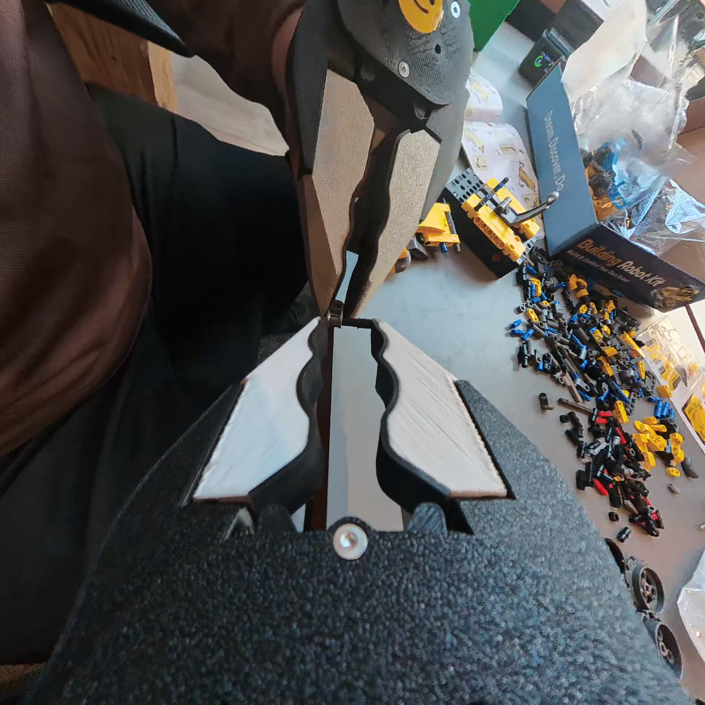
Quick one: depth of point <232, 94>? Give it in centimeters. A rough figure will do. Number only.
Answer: 117
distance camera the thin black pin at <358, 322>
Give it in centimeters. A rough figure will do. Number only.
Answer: 15
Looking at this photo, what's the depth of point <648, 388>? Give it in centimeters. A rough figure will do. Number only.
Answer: 33
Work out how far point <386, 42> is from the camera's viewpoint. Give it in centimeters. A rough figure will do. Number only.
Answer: 12
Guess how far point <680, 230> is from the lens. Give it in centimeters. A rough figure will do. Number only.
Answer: 38
